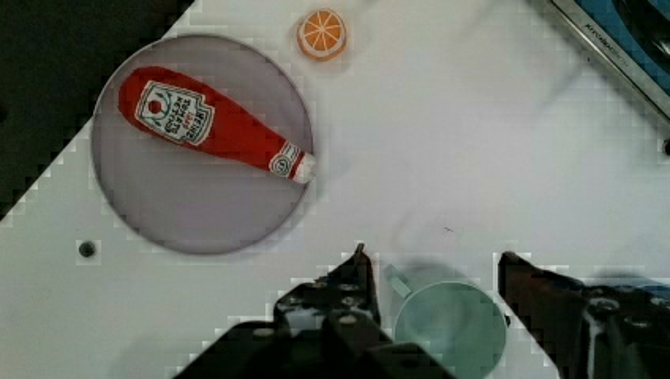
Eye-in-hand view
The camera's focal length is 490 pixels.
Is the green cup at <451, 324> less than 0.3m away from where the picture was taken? No
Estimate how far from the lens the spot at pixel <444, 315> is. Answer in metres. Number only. 0.555
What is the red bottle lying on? A round grey plate
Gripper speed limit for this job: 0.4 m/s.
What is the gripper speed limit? The gripper speed limit is 0.4 m/s.
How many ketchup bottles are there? One
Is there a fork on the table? No
